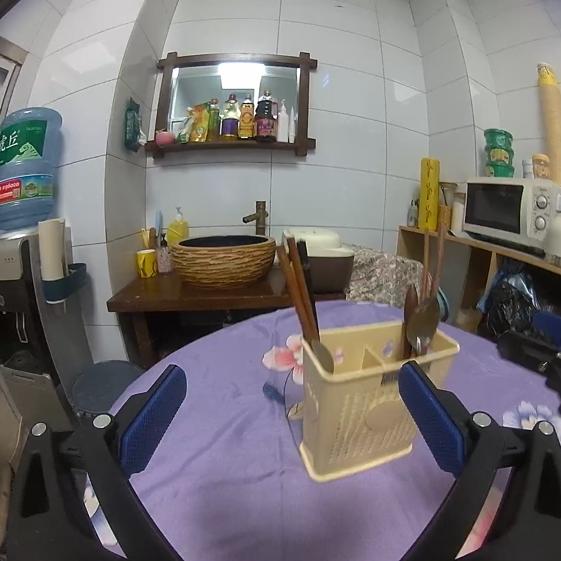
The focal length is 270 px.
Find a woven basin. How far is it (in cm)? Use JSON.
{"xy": [223, 259], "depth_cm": 77.2}
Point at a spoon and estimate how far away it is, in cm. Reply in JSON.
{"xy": [323, 355], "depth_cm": 21.7}
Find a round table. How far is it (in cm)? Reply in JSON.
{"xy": [214, 488], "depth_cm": 20.9}
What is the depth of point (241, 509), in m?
0.188
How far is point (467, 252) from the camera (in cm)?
103.5
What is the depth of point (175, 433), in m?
0.274
